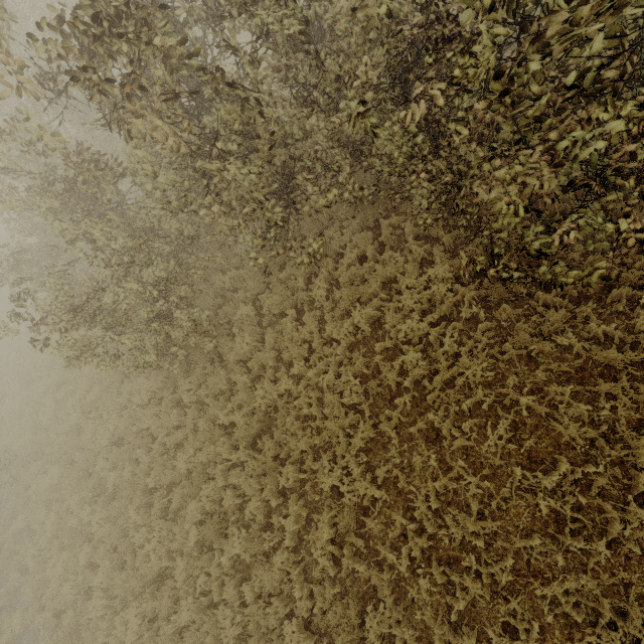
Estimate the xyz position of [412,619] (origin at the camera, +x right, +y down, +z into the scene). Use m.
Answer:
(1.47, 4.86, 5.27)

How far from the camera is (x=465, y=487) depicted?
17.0ft

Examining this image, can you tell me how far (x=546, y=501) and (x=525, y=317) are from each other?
10.1ft

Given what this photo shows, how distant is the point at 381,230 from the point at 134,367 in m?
7.13

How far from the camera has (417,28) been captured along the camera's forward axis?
409cm

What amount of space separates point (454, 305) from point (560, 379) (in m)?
2.28

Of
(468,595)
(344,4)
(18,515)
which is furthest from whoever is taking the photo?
(18,515)

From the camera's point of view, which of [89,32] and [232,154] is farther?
[232,154]

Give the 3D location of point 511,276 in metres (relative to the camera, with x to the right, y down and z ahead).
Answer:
(3.19, -0.77, 5.41)

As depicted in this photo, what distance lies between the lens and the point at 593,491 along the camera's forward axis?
15.2 ft

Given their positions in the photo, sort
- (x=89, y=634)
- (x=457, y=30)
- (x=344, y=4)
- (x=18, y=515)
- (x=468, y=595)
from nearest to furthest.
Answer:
(x=457, y=30), (x=344, y=4), (x=468, y=595), (x=89, y=634), (x=18, y=515)

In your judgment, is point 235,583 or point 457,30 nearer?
point 457,30

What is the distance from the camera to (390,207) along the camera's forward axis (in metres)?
8.55

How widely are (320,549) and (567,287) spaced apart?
6673mm

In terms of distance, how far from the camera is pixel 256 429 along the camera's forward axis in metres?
7.94

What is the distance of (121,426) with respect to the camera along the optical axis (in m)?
10.4

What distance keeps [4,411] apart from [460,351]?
19201 millimetres

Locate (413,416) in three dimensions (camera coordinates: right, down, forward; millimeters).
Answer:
(1810, 1870, 6398)

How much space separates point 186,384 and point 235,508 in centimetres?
382

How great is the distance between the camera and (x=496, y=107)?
326cm

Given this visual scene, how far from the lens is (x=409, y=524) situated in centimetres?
576

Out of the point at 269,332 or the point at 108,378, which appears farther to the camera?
the point at 108,378

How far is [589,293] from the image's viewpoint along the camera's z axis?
556 centimetres
